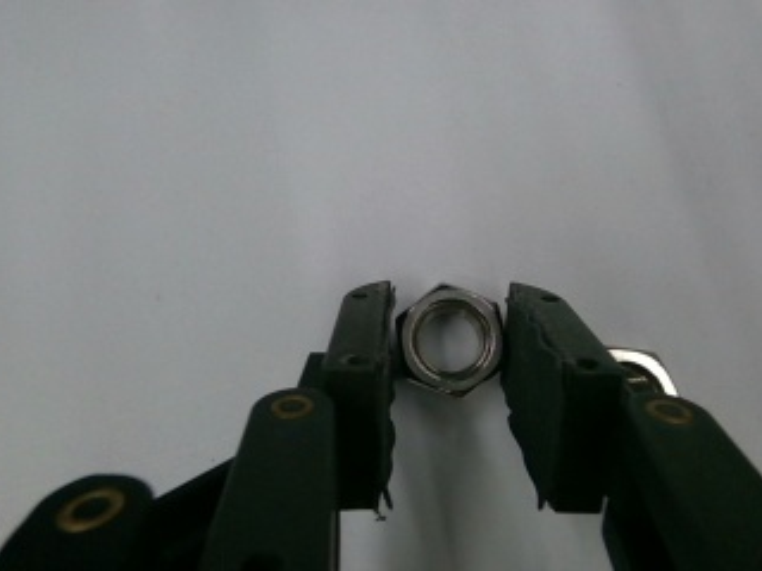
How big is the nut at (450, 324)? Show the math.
Physical span: about 2.0 cm
Endpoints: (450, 286), (450, 393)
Span in the image = 393 - 286 = 107 px
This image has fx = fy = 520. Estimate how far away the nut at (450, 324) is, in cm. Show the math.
Distance from the camera = focal length * physical span / span in the image = 520 * 2.0 / 107 = 9.7 cm
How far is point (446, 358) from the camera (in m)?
0.097
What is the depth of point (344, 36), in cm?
12.8
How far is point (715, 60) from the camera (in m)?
0.124
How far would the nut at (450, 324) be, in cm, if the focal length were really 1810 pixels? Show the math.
Distance from the camera = focal length * physical span / span in the image = 1810 * 2.0 / 107 = 33.8 cm
